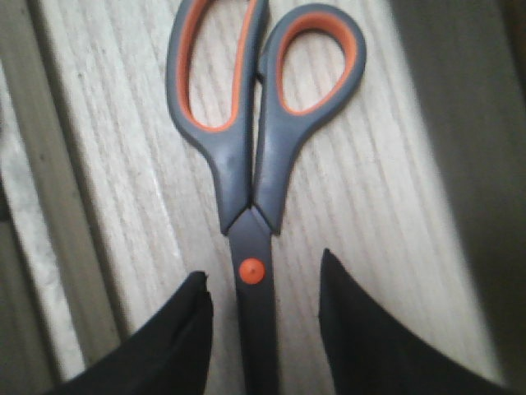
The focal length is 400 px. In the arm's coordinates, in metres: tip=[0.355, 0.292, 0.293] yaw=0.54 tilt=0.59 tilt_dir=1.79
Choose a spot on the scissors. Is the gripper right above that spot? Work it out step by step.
Scissors: at (251, 199)
Spot straight below the gripper: (248, 291)
Offset right in the picture ~ 0.001 m
Offset up in the picture ~ 0.035 m
Picture right, in the arm's axes = (cos(yaw), sin(yaw)) = (cos(0.54), sin(0.54)) = (0.858, 0.514)
Picture up, in the arm's axes = (-sin(yaw), cos(yaw)) = (-0.514, 0.858)
Move = offset right * picture right + offset up * picture up = 0.001 * (0.858, 0.514) + 0.035 * (-0.514, 0.858) = (-0.017, 0.031) m
New position = tip + move = (0.355, 0.292) + (-0.017, 0.031) = (0.338, 0.323) m
Length of the move = sqrt((-0.017)**2 + 0.031**2) = 0.035 m
Lined up (within 0.02 m)? 0.035 >= 0.02, so no
